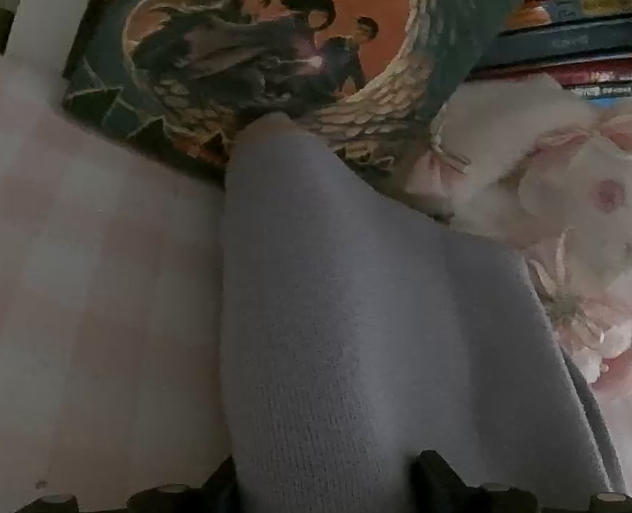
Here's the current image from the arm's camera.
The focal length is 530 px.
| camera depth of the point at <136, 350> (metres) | 0.177 |
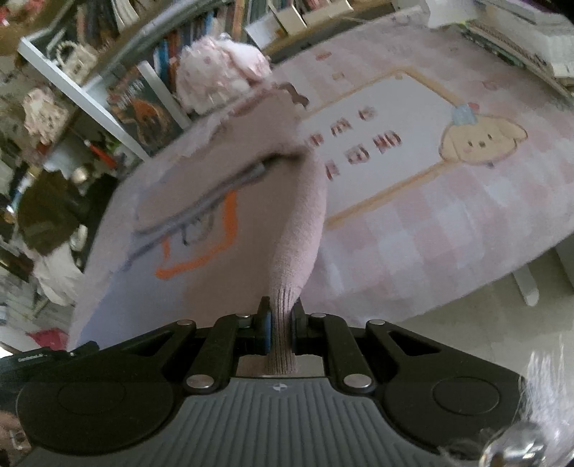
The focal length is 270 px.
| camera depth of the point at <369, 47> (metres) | 0.377 |
